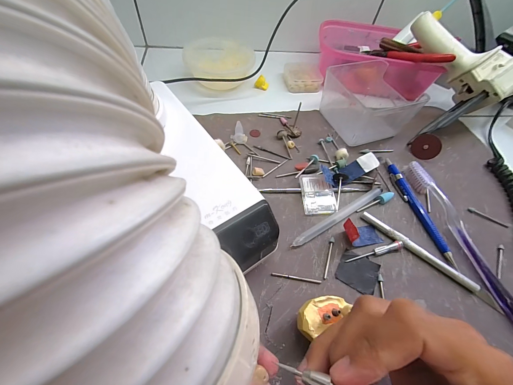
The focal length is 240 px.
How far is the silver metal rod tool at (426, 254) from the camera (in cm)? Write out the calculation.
Edge pixels: (362, 213), (479, 291)
Actual span across the line of sight ~ 13.7 cm
Apparent span = sqrt((479 - 362)**2 + (291 - 213)**2) = 141 px
Depth = focal length * actual span / apparent span = 240 * 13.7 / 141 = 23.3 cm
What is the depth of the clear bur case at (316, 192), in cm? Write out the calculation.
Edge pixels: (318, 174), (318, 215)
Actual span across the line of sight ~ 4.4 cm
Apparent span = 215 - 174 = 41 px
Depth = focal length * actual span / apparent span = 240 * 4.4 / 41 = 25.8 cm
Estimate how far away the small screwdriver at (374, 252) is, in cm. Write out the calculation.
Edge pixels: (345, 262), (402, 242)
Actual span across the line of sight ~ 5.8 cm
Apparent span = sqrt((402 - 345)**2 + (262 - 242)**2) = 60 px
Depth = focal length * actual span / apparent span = 240 * 5.8 / 60 = 23.2 cm
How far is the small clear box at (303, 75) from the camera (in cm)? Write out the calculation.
Edge pixels: (282, 78), (323, 78)
Actual span across the line of sight ~ 6.5 cm
Apparent span = 323 - 282 = 41 px
Depth = focal length * actual span / apparent span = 240 * 6.5 / 41 = 38.0 cm
